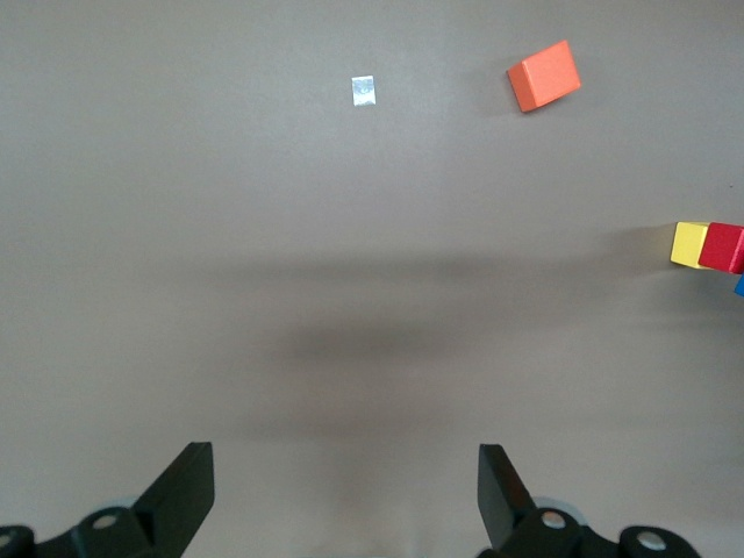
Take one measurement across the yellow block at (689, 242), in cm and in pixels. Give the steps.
True span ~ 5.2 cm
Opposite edges: (689, 222), (689, 266)
Span in the image = 266 - 222 = 44 px
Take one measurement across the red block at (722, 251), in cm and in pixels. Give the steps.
True span ~ 4.8 cm
Opposite edges: (720, 270), (727, 225)
Span in the image = sqrt((727 - 720)**2 + (270 - 225)**2) = 46 px
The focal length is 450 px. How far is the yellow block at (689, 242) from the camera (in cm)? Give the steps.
Distance from the camera = focal length * true span / span in the image = 450 * 5.2 / 44 = 53.2 cm
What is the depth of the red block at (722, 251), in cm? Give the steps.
Distance from the camera = focal length * true span / span in the image = 450 * 4.8 / 46 = 47.0 cm
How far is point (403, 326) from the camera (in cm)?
57.0
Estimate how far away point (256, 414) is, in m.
0.596
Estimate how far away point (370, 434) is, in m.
0.610
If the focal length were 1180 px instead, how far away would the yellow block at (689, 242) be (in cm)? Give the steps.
Distance from the camera = focal length * true span / span in the image = 1180 * 5.2 / 44 = 139.5 cm
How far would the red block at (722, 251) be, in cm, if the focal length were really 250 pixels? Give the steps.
Distance from the camera = focal length * true span / span in the image = 250 * 4.8 / 46 = 26.1 cm
